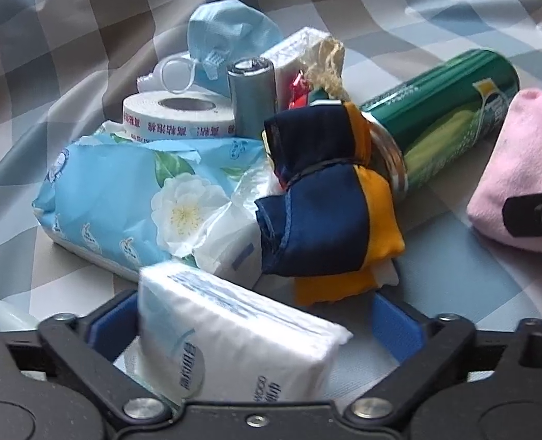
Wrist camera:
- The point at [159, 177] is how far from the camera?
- I'd say 0.171 m.
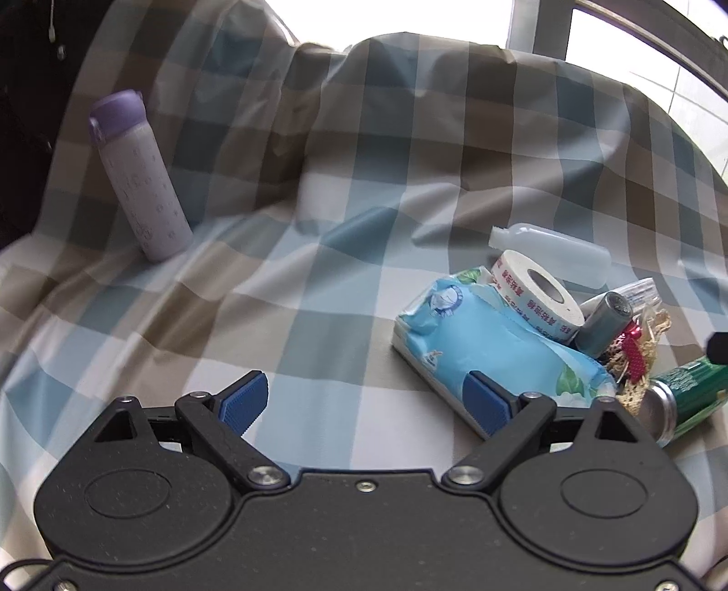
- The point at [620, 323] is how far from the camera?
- I'd say 0.192 m.
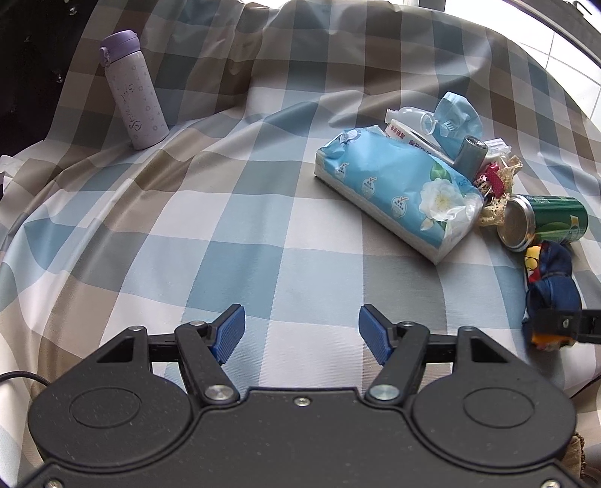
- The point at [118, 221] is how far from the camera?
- I'd say 0.236 m.
